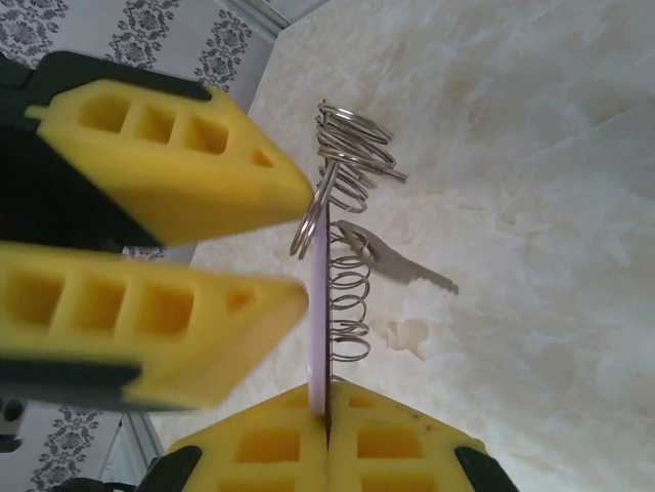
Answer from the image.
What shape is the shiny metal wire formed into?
Coils, like a spring
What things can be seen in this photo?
Yellow and black gripper parts, coiled metal wire, a thin light purple strip, a cream marbled surface and a patterned background.
Depth order question: does the point near 399,264 come after the spot at 529,212 going away from the camera? Write 1 for yes and 0 for no.
1
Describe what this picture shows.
Yellow and black gripper parts are close to coiled metal wire and a thin upright strip, in front of a pale marbled surface.
